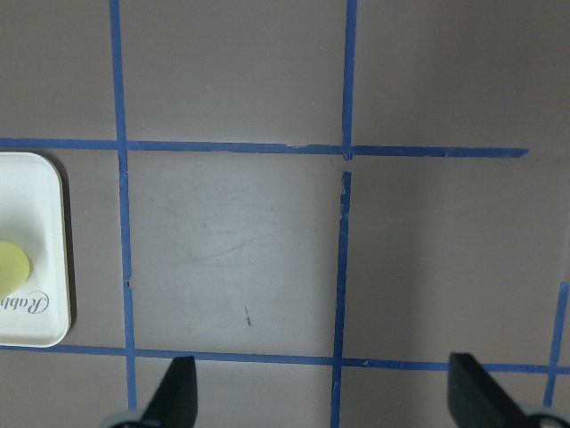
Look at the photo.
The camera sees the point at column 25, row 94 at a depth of 43.7 cm.
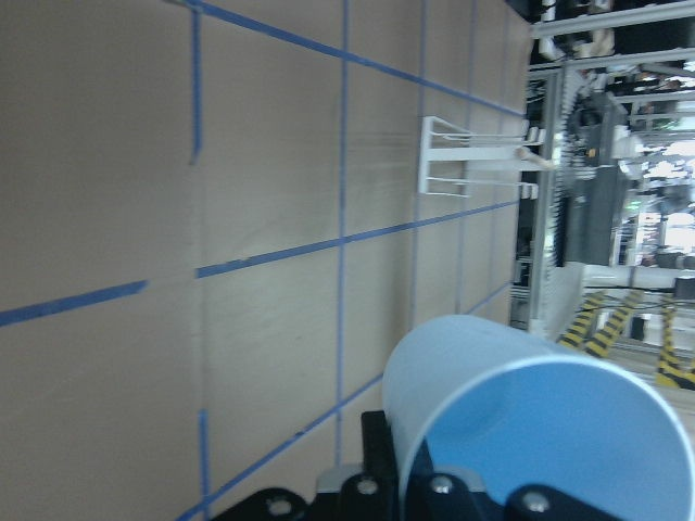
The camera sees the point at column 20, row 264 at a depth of 33.9 cm.
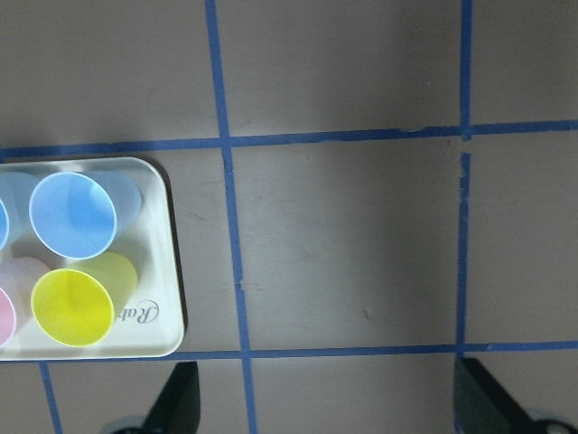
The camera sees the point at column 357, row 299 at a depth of 45.9 cm.
